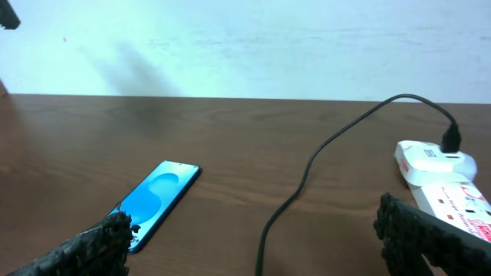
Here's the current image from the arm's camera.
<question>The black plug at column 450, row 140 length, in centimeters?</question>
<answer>Around 4 cm</answer>
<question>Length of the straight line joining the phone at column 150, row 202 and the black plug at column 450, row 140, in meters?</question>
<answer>Around 0.37 m</answer>
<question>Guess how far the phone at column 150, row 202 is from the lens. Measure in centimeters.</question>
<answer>Around 33 cm</answer>
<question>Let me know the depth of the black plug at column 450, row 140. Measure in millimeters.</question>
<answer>Around 281 mm</answer>
